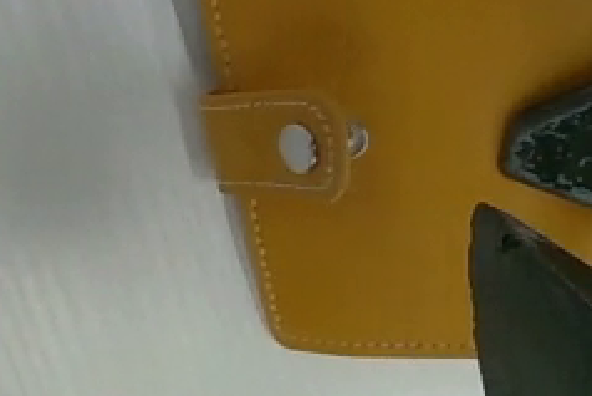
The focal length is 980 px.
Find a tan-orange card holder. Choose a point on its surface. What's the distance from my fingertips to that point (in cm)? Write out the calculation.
Where the fingertips would meet: at (225, 236), depth ≈ 14.9 cm
Tan-orange card holder: at (391, 3), depth ≈ 18.3 cm
Forward = object depth - fingertip depth = 18.3 - 14.9 = 3.4 cm
Right of the fingertips ≈ 3.1 cm
Down from the fingertips ≈ -3.9 cm
Distance = √(forward² + right² + down²) = √(3.4² + 3.1² + (-3.9)²) = 6.0 cm
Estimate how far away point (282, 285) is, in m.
0.213
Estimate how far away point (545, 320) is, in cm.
11.0
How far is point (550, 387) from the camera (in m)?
0.109
